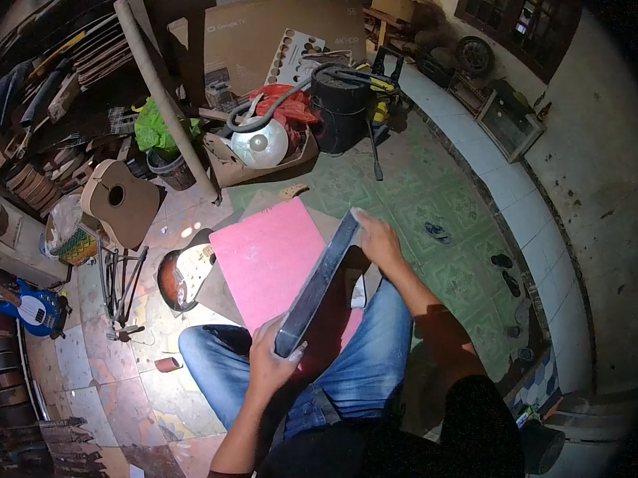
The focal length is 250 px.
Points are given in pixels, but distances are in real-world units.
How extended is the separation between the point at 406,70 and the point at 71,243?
2.883 meters

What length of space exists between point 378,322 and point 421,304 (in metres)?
0.220

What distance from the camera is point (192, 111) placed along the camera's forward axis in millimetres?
1178

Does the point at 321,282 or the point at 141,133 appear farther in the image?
the point at 141,133

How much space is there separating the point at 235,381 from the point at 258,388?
0.190 metres

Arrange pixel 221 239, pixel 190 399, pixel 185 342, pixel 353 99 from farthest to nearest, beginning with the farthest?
pixel 353 99 → pixel 190 399 → pixel 221 239 → pixel 185 342

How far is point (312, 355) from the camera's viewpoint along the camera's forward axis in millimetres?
661

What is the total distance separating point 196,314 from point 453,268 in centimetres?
137.6

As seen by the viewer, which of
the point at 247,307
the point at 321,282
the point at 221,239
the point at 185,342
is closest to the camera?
the point at 321,282

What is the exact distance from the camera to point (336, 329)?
679 mm

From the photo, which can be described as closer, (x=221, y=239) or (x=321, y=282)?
(x=321, y=282)

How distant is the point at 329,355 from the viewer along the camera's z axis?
2.114 ft

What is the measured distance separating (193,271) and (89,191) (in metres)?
0.637

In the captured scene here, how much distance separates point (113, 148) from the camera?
924 mm

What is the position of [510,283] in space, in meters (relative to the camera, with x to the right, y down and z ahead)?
(1.245, 0.261, 1.211)

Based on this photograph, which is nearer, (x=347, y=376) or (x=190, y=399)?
(x=347, y=376)

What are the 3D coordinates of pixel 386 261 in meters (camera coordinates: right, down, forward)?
(0.132, 0.044, 0.467)

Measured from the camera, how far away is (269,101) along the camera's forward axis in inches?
46.26

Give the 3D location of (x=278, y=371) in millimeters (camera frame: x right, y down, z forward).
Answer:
(-64, 222, 367)

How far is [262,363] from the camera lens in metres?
0.366

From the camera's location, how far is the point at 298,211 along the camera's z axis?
816mm

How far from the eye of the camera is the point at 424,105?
5.575 ft

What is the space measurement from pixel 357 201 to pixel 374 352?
0.934 meters
